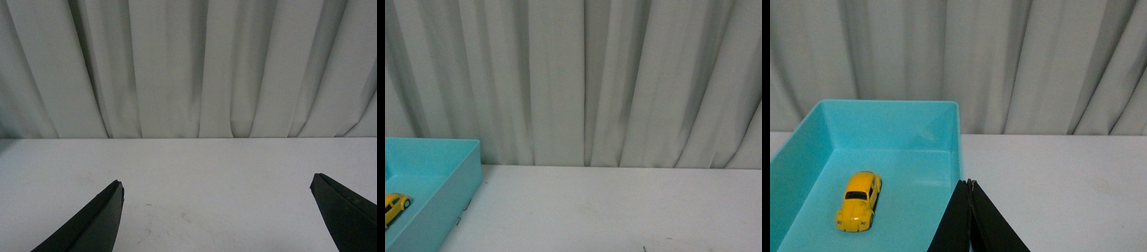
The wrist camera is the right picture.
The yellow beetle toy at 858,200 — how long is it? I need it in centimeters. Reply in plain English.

The actual length of the yellow beetle toy at 858,200 is close to 8.8cm.

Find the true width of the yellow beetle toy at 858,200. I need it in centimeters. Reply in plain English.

The yellow beetle toy at 858,200 has a width of 4.3cm.

